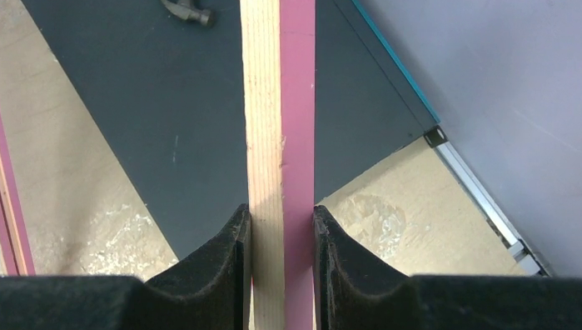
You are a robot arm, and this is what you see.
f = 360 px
What's the depth to point (540, 306)? Give it in m. Answer in JSON.
Answer:
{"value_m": 0.032}
Along the viewing direction, how far away is point (71, 192)? Give it in m. Answer in JSON.
Answer:
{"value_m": 0.391}
Along the viewing direction, how far away is point (359, 57)? Give it in m. Answer in JSON.
Answer:
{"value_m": 0.370}
Any idea how far point (97, 190) is from point (71, 192)? Give it in m. Answer in JSON.
Answer:
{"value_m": 0.029}
What distance separates point (289, 117) from the camera? Give it in m. Answer in JSON.
Answer:
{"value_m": 0.103}
